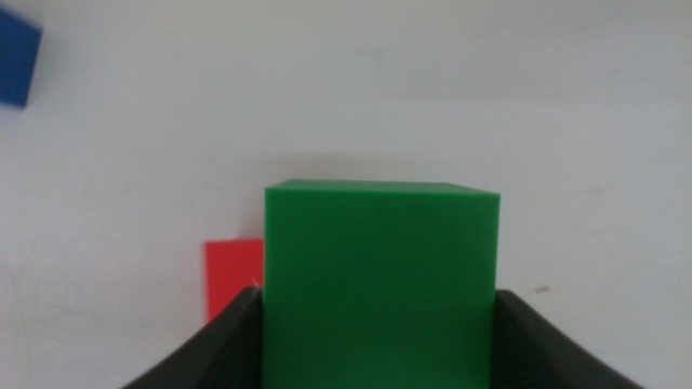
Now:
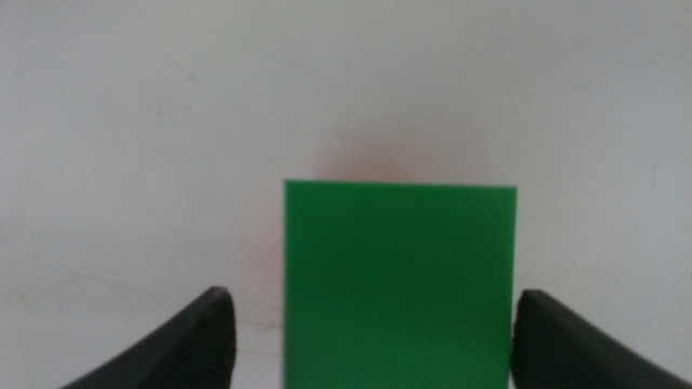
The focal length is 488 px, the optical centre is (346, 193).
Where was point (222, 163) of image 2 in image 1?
[172, 206]
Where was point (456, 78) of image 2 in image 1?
[349, 131]
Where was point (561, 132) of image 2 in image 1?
[433, 168]
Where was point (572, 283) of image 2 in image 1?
hidden
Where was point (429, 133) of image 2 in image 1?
[331, 174]
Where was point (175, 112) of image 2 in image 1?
[136, 169]
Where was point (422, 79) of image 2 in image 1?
[322, 133]
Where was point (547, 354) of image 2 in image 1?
on the gripper
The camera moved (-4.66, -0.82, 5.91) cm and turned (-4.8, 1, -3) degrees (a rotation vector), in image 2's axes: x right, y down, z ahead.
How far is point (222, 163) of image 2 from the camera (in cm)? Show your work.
In image 1: (172, 206)
Lens distortion: small
With the camera's turn undone = (172, 206) rotated by (4.8, -1, 3) degrees = (163, 156)
Shift in x = 163 - 222 = -59 px
Pixels from centre = 163 - 346 = -183 px
Depth = (focal length × move right - pixels from centre × move ahead) / shift = (488 × (-4.66) - (-183) × 5.91) / (-59) = (-2274.08 - (-1081.53)) / (-59) = -1192.55 / (-59) = 20.2 cm
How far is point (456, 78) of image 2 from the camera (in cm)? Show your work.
In image 1: (349, 131)
Lens distortion: small
With the camera's turn undone = (349, 131) rotated by (4.8, -1, 3) degrees = (345, 89)
Shift in x = 345 - 456 = -111 px
Pixels from centre = 345 - 346 = -1 px
Depth = (focal length × move right - pixels from centre × move ahead) / shift = (488 × (-4.66) - (-1) × 5.91) / (-111) = (-2274.08 - (-5.91)) / (-111) = -2268.17 / (-111) = 20.4 cm
